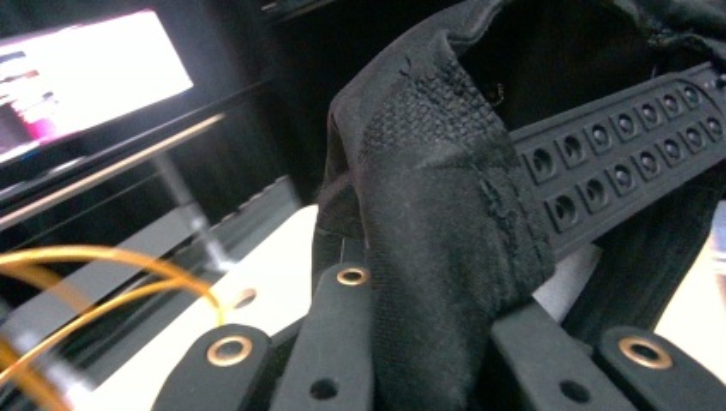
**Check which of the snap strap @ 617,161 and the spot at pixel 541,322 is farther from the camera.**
the snap strap @ 617,161

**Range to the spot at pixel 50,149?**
132.2 centimetres

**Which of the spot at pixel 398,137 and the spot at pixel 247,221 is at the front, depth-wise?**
the spot at pixel 398,137

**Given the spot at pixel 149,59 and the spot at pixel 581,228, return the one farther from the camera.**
the spot at pixel 149,59

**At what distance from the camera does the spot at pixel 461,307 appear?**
6.1 centimetres

